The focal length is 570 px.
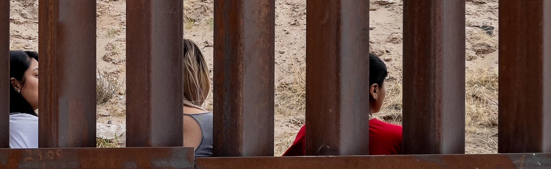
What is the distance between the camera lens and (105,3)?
372 inches

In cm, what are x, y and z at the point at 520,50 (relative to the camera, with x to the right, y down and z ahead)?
(67, -9, 161)

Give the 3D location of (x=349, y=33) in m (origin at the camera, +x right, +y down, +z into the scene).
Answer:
(0.20, -0.14, 1.58)

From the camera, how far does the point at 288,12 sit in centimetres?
939

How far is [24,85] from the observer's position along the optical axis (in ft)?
7.54

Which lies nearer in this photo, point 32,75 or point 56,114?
point 56,114

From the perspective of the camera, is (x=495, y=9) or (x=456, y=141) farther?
(x=495, y=9)

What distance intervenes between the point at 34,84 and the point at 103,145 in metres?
3.63

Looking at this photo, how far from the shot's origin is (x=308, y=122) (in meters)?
1.60

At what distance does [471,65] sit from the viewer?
8035 millimetres

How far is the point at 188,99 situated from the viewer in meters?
2.26

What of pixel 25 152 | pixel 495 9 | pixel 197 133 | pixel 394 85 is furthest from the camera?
pixel 495 9

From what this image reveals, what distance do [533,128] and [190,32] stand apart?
7946 mm

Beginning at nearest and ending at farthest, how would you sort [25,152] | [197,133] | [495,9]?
[25,152] < [197,133] < [495,9]

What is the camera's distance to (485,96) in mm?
7285

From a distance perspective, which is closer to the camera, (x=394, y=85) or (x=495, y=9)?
(x=394, y=85)

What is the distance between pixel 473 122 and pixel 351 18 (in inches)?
230

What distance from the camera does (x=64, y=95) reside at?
61.6 inches

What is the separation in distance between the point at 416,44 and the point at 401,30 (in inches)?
304

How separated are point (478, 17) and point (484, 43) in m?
0.85

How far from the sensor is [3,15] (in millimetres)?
1617

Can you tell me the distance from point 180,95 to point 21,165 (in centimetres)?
47

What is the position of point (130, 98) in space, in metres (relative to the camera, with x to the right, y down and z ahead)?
(-0.41, 0.04, 1.59)
